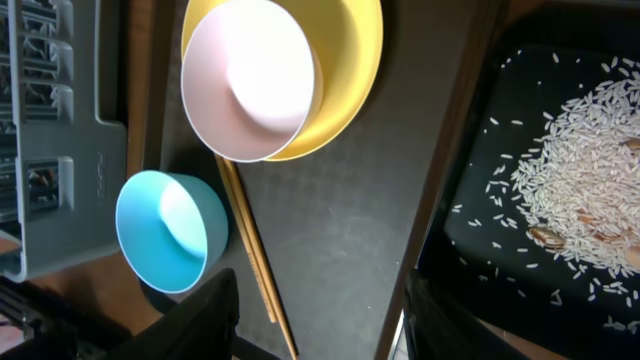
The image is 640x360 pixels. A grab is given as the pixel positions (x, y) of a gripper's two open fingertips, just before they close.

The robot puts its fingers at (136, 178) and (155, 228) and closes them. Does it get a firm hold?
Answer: No

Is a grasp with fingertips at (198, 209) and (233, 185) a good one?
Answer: Yes

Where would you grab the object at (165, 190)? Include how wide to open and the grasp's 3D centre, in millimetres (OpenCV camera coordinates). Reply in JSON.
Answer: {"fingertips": [[184, 298], [193, 246]], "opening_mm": 64, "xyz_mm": [-135, 100, 340]}

